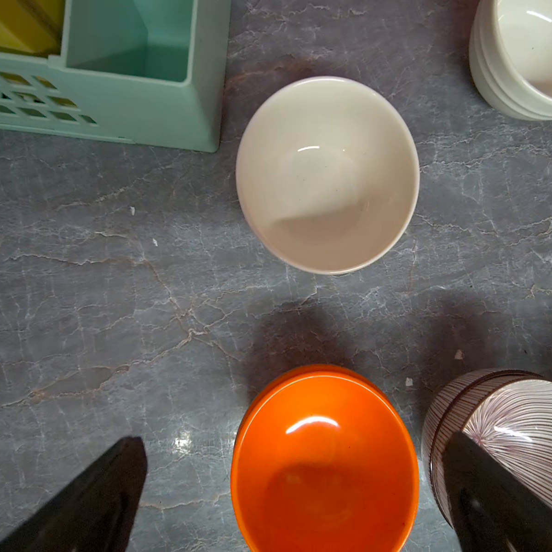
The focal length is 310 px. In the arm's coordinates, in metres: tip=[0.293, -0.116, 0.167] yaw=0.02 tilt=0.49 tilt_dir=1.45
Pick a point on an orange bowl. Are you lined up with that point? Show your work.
Orange bowl: pixel (324, 464)
Going straight down, the gripper lands at: (279, 343)
Error right in the image: about 0.031 m
Error up in the image: about -0.078 m
Image right, in the arm's axes = (cos(yaw), sin(yaw)) = (cos(0.02), sin(0.02)) = (1.000, 0.020)
Image up, in the arm's axes = (-sin(yaw), cos(yaw)) = (-0.020, 1.000)
Move = error right * image right + error up * image up = 0.031 * (1.000, 0.020) + (-0.078) * (-0.020, 1.000) = (0.033, -0.077) m
Goal = tip + move = (0.293, -0.116) + (0.033, -0.077) = (0.326, -0.193) m
Distance to move = sqrt(0.033^2 + (-0.077)^2) = 0.084 m
Lined up (within 0.02 m)? 0.084 >= 0.02, so no
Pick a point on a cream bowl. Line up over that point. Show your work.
Cream bowl: pixel (328, 158)
Going straight down, the gripper lands at: (279, 343)
Error right in the image: about 0.038 m
Error up in the image: about 0.136 m
Image right, in the arm's axes = (cos(yaw), sin(yaw)) = (cos(0.02), sin(0.02)) = (1.000, 0.020)
Image up, in the arm's axes = (-sin(yaw), cos(yaw)) = (-0.020, 1.000)
Move = error right * image right + error up * image up = 0.038 * (1.000, 0.020) + 0.136 * (-0.020, 1.000) = (0.035, 0.137) m
Goal = tip + move = (0.293, -0.116) + (0.035, 0.137) = (0.328, 0.021) m
Distance to move = sqrt(0.035^2 + 0.137^2) = 0.141 m
Already lined up (within 0.02 m)? 0.141 >= 0.02, so no
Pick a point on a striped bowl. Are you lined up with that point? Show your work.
Striped bowl: pixel (530, 422)
Going straight down, the gripper lands at: (279, 343)
Error right in the image: about 0.183 m
Error up in the image: about -0.051 m
Image right, in the arm's axes = (cos(yaw), sin(yaw)) = (cos(0.02), sin(0.02)) = (1.000, 0.020)
Image up, in the arm's axes = (-sin(yaw), cos(yaw)) = (-0.020, 1.000)
Move = error right * image right + error up * image up = 0.183 * (1.000, 0.020) + (-0.051) * (-0.020, 1.000) = (0.184, -0.047) m
Goal = tip + move = (0.293, -0.116) + (0.184, -0.047) = (0.477, -0.163) m
Distance to move = sqrt(0.184^2 + (-0.047)^2) = 0.190 m
Lined up (within 0.02 m)? 0.190 >= 0.02, so no
